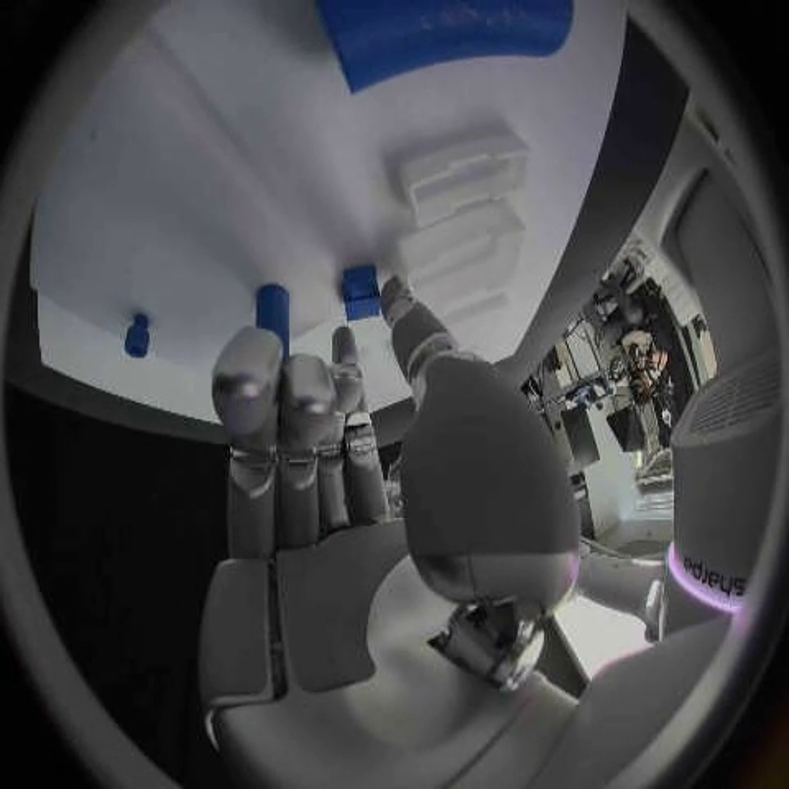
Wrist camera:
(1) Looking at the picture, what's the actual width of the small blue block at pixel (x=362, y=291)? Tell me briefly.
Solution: About 0.7 in, judging by the image.
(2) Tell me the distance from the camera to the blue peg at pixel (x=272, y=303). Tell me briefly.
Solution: Maybe 3.6 in.
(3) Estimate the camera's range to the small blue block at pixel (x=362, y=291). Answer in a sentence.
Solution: I'd estimate 4.2 in.
